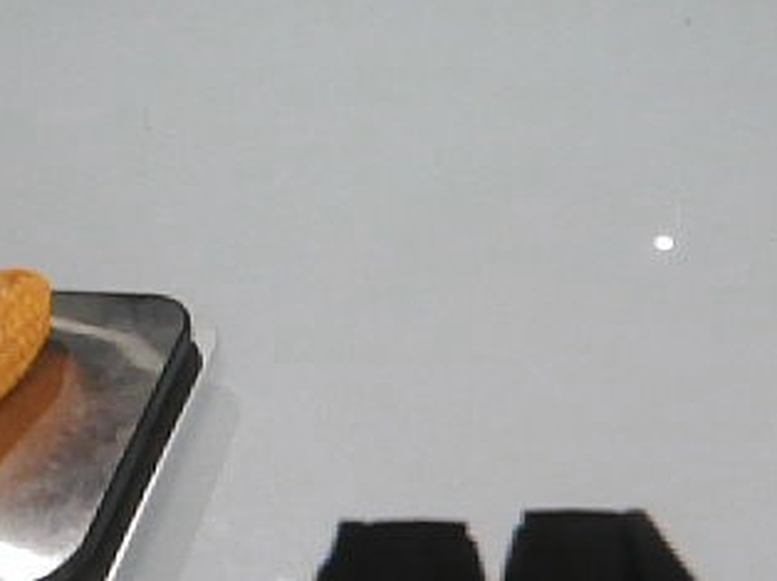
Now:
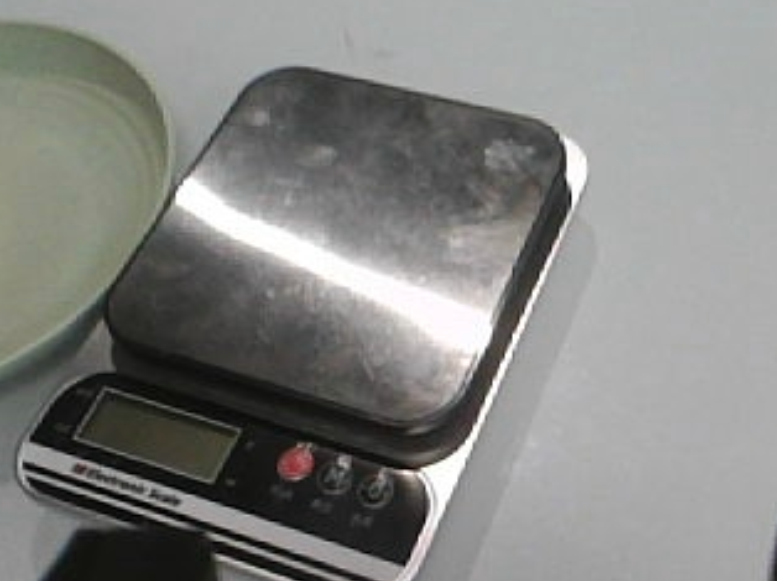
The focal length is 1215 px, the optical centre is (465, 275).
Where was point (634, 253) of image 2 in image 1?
[272, 408]
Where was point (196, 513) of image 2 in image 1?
out of view
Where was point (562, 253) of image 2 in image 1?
[201, 420]
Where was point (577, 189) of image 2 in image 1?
[207, 351]
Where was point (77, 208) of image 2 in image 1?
out of view
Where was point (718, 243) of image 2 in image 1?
[352, 387]
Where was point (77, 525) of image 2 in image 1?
out of view
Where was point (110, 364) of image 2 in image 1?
out of view
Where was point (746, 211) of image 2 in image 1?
[375, 356]
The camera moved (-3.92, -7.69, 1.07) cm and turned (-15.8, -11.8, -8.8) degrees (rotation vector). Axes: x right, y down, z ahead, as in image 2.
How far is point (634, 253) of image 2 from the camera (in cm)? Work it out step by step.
In image 1: (272, 408)
Lens distortion: small
With the camera's turn undone = (272, 408) rotated by (15.8, 11.8, 8.8) degrees = (532, 59)
Parallax in y = 59 − 253 = -194 px
Pixels from centre = 59 − 275 = -216 px
Depth = (focal length × move down − pixels from centre × move ahead) ÷ parallax = (1215 × (-7.69) − (-216) × 1.07) ÷ (-194) = (-9343.35 − (-231.12)) ÷ (-194) = -9112.23 ÷ (-194) = 47.0 cm
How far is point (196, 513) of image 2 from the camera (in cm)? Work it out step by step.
In image 1: out of view, so can't triangulate
Depth by eye ≈ 39.2 cm
